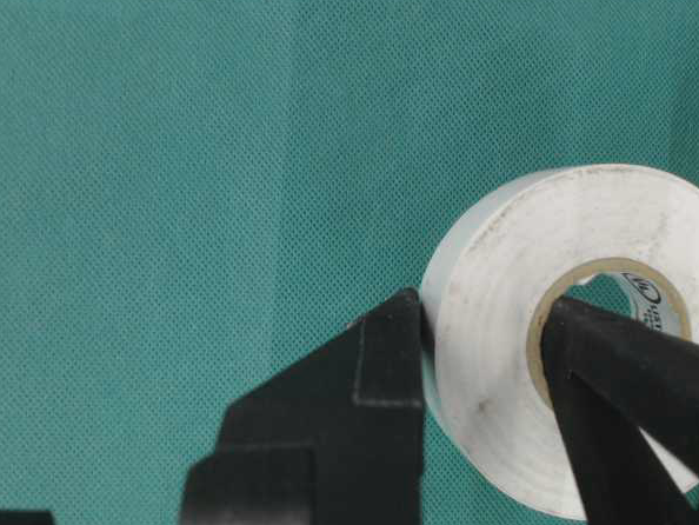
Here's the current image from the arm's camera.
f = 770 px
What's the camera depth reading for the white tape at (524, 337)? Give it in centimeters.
15.5
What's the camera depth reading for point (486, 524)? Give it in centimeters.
22.7
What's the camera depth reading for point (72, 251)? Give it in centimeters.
20.3
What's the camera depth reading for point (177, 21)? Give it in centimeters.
20.9
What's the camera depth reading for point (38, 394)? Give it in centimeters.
20.1
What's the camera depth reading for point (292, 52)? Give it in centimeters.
21.5
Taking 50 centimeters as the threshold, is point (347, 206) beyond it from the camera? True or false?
false
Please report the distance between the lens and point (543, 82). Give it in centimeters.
23.2
